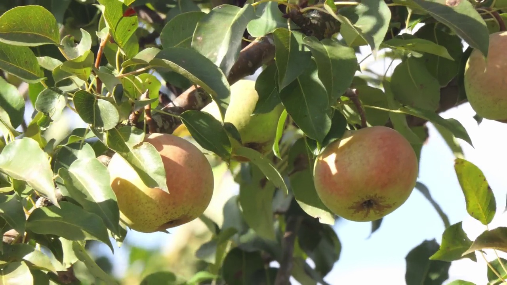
> Check whether the width of the ripe pear at (x=245, y=120) is under 8.2 cm. Yes or no?
Yes.
> Is it the ripe pear at (x=245, y=120) or the green leaf at (x=68, y=223) that's farther from the camera?
The ripe pear.
